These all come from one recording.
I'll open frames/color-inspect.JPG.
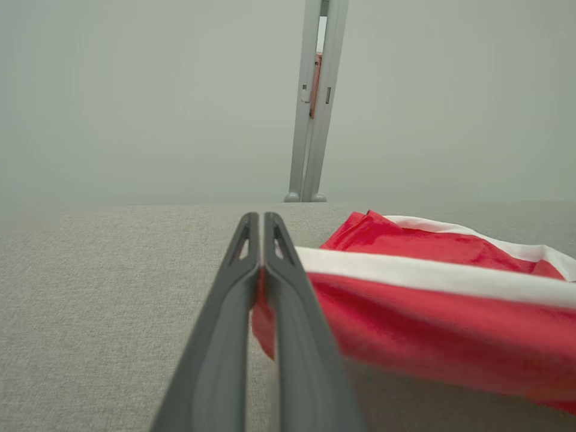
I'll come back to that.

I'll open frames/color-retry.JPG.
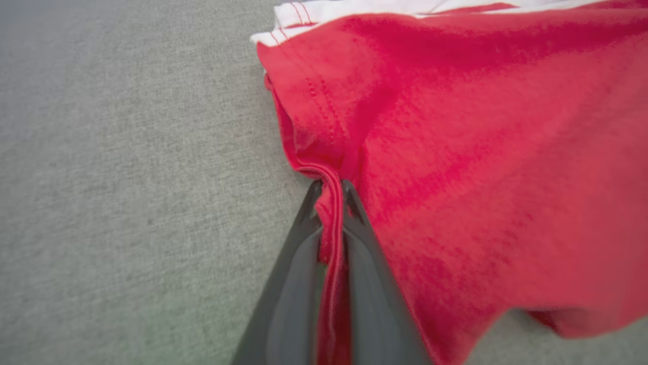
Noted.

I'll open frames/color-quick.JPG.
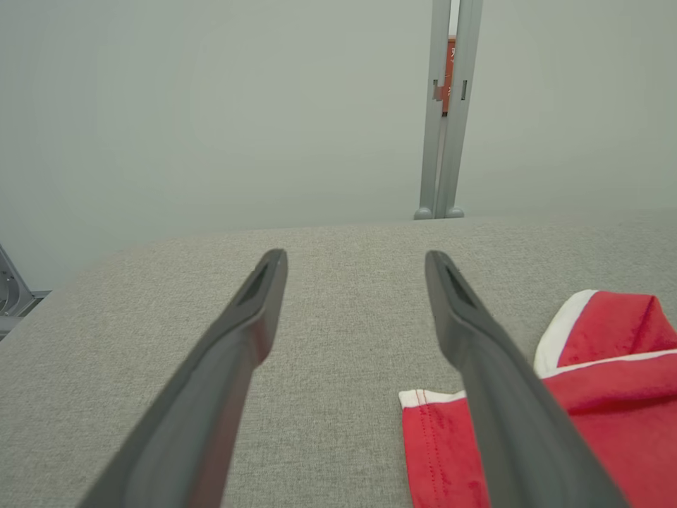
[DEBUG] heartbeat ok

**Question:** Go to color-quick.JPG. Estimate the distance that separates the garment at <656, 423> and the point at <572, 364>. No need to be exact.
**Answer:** 56 mm.

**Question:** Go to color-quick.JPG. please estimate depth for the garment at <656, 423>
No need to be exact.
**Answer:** 170 mm.

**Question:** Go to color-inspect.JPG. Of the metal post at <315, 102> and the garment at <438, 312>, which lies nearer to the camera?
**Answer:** The garment.

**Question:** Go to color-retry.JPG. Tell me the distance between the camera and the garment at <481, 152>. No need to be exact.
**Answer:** 103 mm.

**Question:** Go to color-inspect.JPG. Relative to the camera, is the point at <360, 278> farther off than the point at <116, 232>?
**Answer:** No.

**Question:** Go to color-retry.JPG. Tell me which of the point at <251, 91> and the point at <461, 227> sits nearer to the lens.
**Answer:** The point at <461, 227>.

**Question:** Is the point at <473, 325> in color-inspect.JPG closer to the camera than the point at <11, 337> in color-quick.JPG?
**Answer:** Yes.

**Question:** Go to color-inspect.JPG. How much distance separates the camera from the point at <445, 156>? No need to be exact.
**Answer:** 789 mm.

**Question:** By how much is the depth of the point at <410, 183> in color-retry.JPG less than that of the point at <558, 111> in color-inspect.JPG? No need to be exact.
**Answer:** 691 mm.

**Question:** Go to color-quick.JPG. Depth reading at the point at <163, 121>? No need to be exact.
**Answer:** 650 mm.

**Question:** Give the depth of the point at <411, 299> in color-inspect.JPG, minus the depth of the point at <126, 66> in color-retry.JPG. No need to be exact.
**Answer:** -38 mm.

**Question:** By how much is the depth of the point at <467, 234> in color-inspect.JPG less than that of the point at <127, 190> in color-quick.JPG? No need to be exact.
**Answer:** 361 mm.

